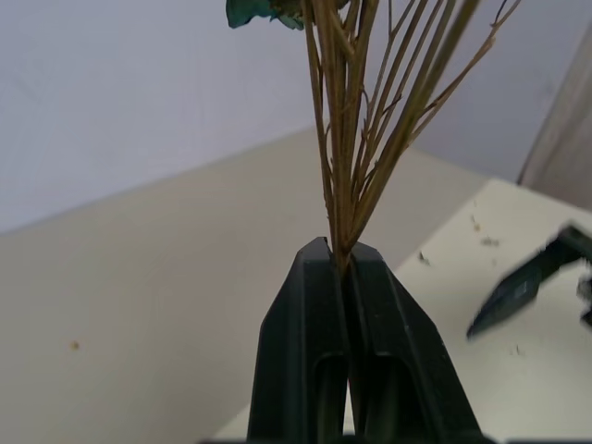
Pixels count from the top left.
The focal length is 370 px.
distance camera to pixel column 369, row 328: 6.5 centimeters
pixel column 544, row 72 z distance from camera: 81.4 centimeters
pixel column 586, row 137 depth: 86.9 centimeters
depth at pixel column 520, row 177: 95.4 centimeters
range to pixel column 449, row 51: 7.5 centimeters
